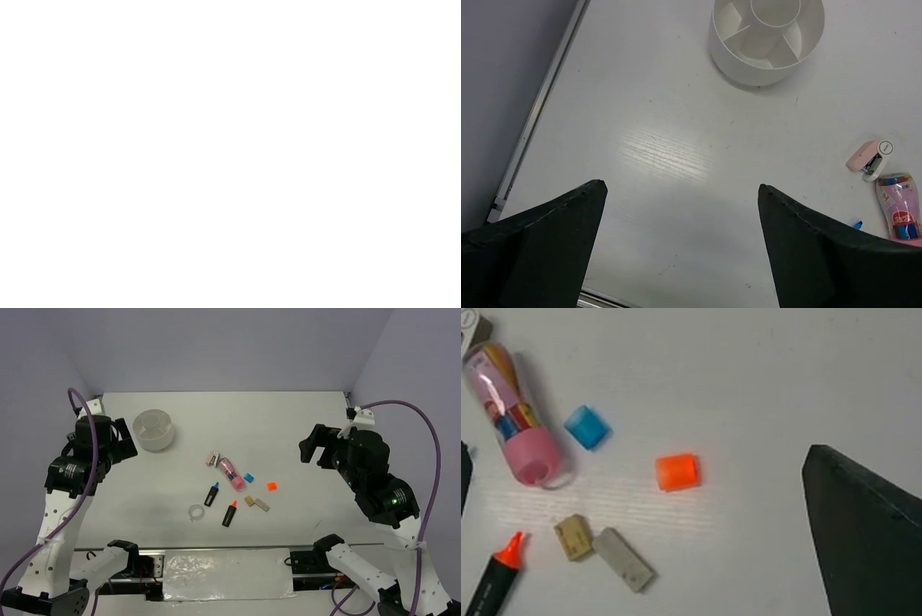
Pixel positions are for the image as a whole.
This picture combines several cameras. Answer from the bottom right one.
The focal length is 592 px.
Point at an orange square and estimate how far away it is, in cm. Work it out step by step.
Position in the image: (676, 472)
Edge pixels: (657, 475), (698, 469)
Size in pixels = sqrt((698 - 657)^2 + (475 - 469)^2) = 41 px
Physical size: about 3.4 cm
Depth = focal length * physical size / size in pixels = 592 * 3.4 / 41 = 49.1 cm
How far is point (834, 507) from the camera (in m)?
0.124
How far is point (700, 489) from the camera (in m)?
0.476
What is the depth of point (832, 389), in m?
0.470
